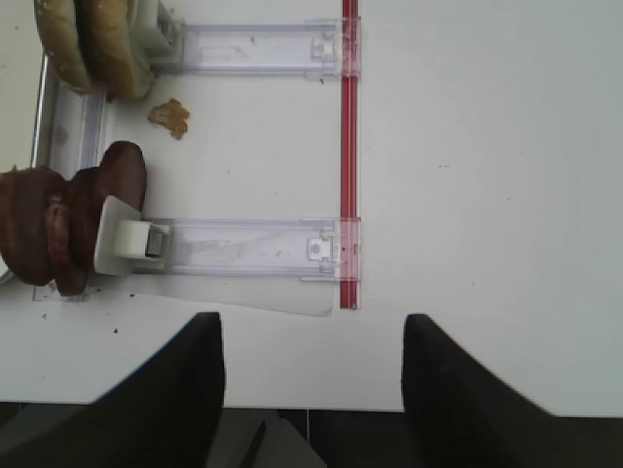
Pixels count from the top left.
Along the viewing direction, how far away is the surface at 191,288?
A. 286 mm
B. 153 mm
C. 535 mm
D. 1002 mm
A

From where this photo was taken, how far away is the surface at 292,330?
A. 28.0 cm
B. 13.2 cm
A

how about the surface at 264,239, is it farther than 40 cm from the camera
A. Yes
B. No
B

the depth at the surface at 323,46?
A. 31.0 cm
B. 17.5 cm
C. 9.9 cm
A

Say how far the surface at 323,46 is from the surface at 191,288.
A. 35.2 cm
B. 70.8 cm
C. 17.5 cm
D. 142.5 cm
C

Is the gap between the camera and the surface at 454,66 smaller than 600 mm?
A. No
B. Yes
B

